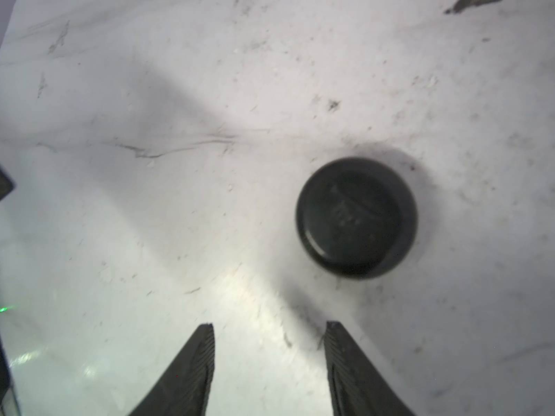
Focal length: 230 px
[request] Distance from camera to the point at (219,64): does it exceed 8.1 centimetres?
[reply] Yes
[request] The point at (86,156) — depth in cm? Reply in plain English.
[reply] It's roughly 20.9 centimetres from the lens.
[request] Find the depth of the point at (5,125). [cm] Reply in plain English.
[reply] The point at (5,125) sits about 29.2 centimetres away.
